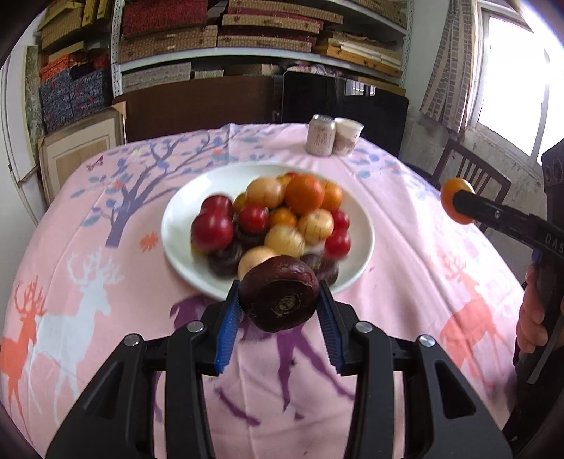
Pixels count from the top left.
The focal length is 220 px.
- What's the red tomato at x=253, y=217's width?
A) 3.1 cm
B) 0.8 cm
C) 5.9 cm
D) 1.6 cm
- A
- To pick up the orange at x=304, y=190, how wide is it across?
A) 7.9 cm
B) 4.4 cm
C) 1.3 cm
D) 2.4 cm
- B
- Find the real distance, not the image one, between the paper cup at x=347, y=132 and the orange at x=304, y=190.
A) 32.3 cm
B) 61.9 cm
- A
